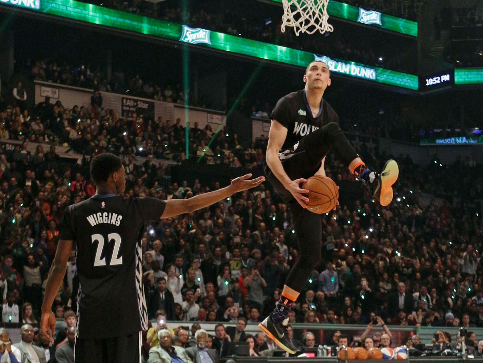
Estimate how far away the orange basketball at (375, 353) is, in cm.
1168.8
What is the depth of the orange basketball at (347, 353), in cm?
1141.4
